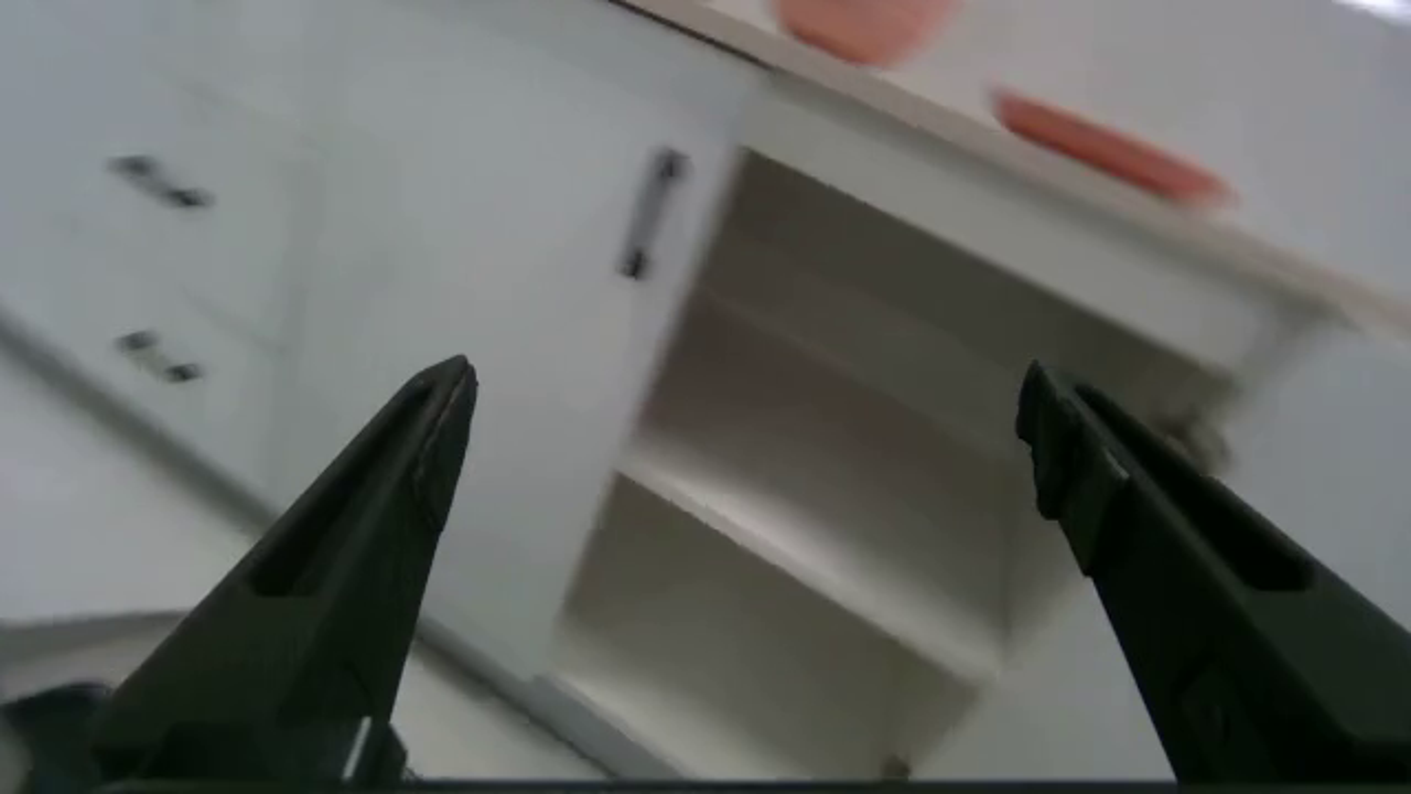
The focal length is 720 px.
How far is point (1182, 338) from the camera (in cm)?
45.0
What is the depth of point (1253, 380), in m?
0.441
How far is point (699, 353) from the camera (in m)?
0.828
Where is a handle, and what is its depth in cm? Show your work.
Pixel: (669, 164)
Edges: (626, 273), (675, 150)
Span in pixels = sqrt((675 - 626)^2 + (273 - 150)^2) = 132 px
True span: about 10.0 cm
Distance from the camera = focal length * true span / span in pixels = 720 * 10.0 / 132 = 54.5 cm
